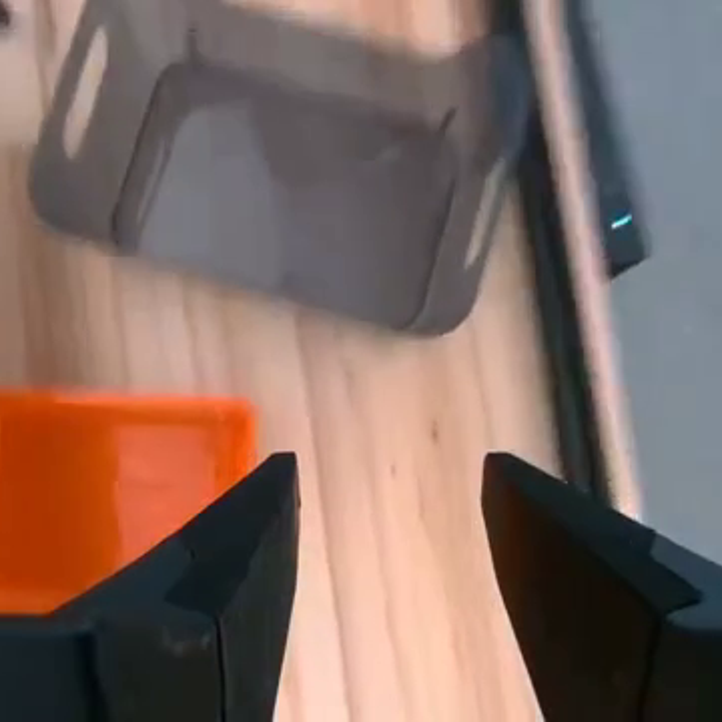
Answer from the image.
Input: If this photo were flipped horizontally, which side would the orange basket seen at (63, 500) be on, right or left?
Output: Right
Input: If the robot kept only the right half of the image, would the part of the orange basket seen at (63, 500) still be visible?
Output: No
